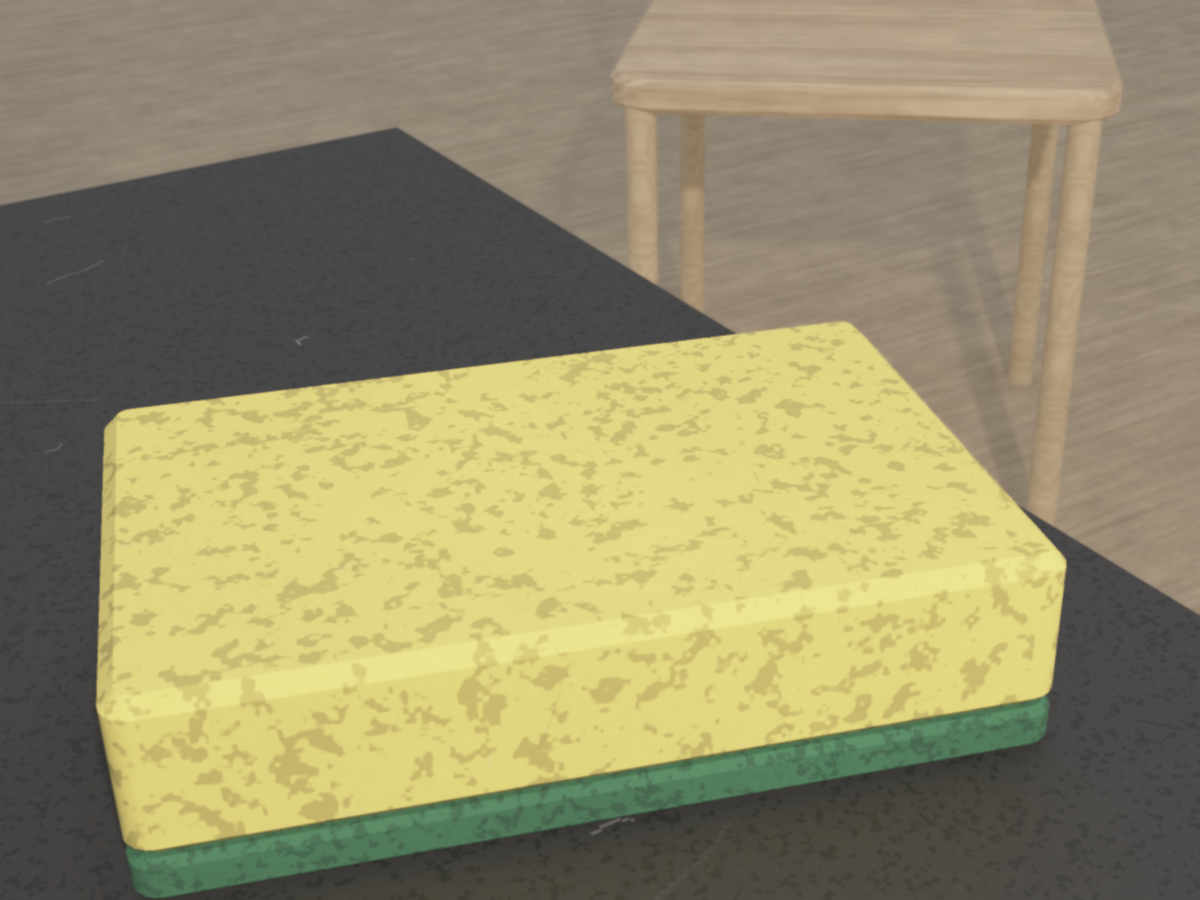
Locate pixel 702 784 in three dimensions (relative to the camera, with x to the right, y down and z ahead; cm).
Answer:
(1.2, 4.0, 20.7)

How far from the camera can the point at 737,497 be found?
0.219m

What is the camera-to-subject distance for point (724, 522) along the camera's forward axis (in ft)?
0.700

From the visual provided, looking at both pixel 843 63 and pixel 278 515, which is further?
pixel 843 63

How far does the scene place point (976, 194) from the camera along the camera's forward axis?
8.321 feet

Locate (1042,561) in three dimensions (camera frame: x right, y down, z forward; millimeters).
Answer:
(52, 13, 205)

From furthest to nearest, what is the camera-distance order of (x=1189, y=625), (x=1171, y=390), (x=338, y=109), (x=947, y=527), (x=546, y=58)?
1. (x=546, y=58)
2. (x=338, y=109)
3. (x=1171, y=390)
4. (x=1189, y=625)
5. (x=947, y=527)

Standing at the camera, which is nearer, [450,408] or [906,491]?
[906,491]

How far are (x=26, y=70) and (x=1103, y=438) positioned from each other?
2.232 metres

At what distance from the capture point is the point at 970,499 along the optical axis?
0.712 ft

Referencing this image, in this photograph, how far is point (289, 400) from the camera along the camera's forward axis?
246mm

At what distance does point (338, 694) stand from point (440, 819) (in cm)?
2.2

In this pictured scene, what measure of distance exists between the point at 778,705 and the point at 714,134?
2666mm

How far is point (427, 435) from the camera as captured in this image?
236 mm

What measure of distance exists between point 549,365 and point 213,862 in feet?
0.298

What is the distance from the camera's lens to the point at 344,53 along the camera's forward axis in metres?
3.289

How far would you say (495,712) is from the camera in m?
0.195
